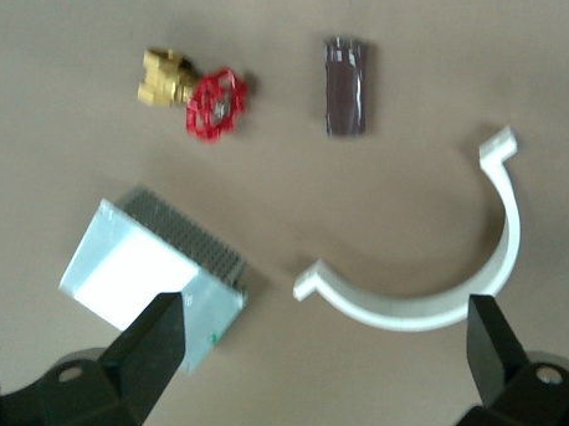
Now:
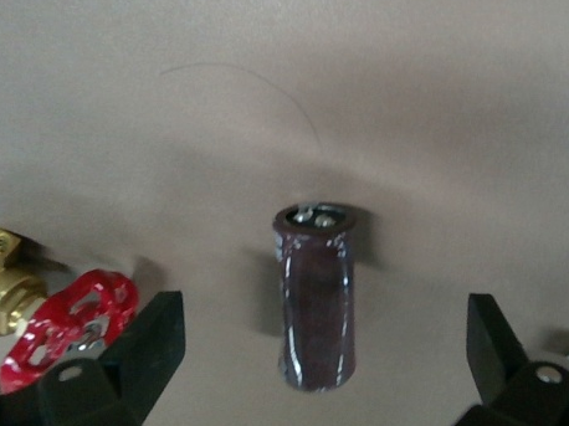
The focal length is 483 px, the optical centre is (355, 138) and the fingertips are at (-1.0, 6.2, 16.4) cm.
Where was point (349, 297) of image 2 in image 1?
[362, 88]
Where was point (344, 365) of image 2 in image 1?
[358, 124]
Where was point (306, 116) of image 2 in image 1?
out of view
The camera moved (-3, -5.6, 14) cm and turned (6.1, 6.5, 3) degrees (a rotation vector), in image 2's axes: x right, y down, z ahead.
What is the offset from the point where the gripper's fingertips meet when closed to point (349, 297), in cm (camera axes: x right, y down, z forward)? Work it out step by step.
Match in image 1: (362, 88)
Lens distortion: small
Corrected for the turn = (362, 88) rotated by (-6.1, -6.5, -3) degrees = (306, 141)
Parallax in y = 141 − 297 = -156 px
Pixels from centre = 141 − 138 = 3 px
Depth = (focal length × move down − pixels from centre × move ahead) / parallax = (483 × (-5.6) − 3 × 14) / (-156) = (-2704.8 − 42) / (-156) = -2746.8 / (-156) = 17.6 cm
Right of the camera = (x − centre x) × depth / focal length = (349 − 355) × 17.6 / 483 = -0.2 cm
Down from the camera = (y − centre y) × depth / focal length = (297 − 138) × 17.6 / 483 = 5.8 cm
Offset = (right, down, depth) − fingertips = (-0.2, 5.8, 17.6) − (-1.0, 6.2, 16.4) = (0.8, -0.4, 1.2) cm
Between the fingers? maybe
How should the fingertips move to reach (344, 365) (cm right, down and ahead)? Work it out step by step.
Match in image 1: (358, 124)
Lens distortion: small
Corrected for the turn = (358, 124) rotated by (-6.1, -6.5, -3) degrees = (304, 177)
Parallax in y = 177 − 365 = -188 px
Pixels from centre = 177 − 138 = 39 px
Depth = (focal length × move down − pixels from centre × move ahead) / parallax = (483 × (-5.6) − 39 × 14) / (-188) = (-2704.8 − 546) / (-188) = -3250.8 / (-188) = 17.3 cm
Right of the camera = (x − centre x) × depth / focal length = (344 − 355) × 17.3 / 483 = -0.4 cm
Down from the camera = (y − centre y) × depth / focal length = (365 − 138) × 17.3 / 483 = 8.1 cm
Offset = (right, down, depth) − fingertips = (-0.4, 8.1, 17.3) − (-1.0, 6.2, 16.4) = (0.6, 1.9, 0.9) cm
Between the fingers? no
